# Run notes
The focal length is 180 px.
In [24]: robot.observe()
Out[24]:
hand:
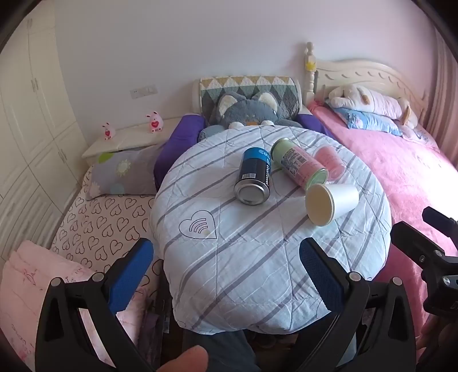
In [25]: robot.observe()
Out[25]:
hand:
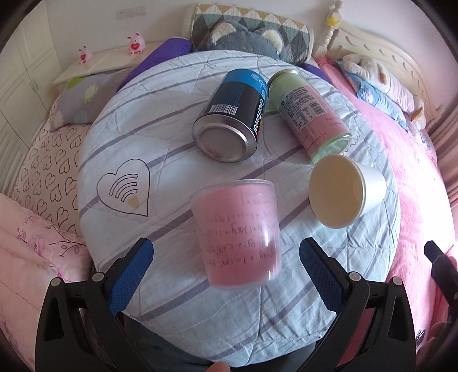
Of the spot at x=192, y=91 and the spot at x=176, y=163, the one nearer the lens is the spot at x=176, y=163.
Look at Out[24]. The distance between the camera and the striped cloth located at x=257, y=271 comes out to 0.235 metres.
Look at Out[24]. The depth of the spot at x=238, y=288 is 0.220 metres.
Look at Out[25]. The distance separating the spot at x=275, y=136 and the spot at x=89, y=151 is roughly 0.245 metres.
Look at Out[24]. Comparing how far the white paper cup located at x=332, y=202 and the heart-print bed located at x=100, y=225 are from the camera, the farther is the heart-print bed.
